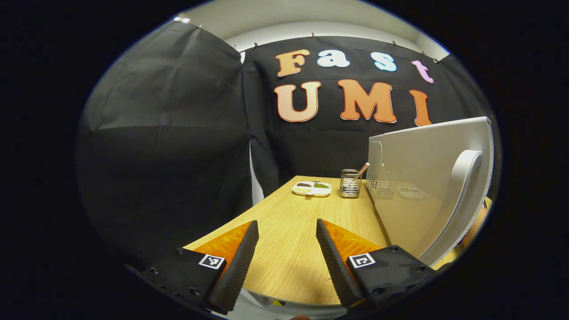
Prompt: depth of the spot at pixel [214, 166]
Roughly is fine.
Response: Its depth is about 28 in.

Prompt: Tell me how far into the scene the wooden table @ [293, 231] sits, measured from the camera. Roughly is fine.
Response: Around 11 in.

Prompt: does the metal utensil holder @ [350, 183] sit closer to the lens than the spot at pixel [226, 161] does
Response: yep

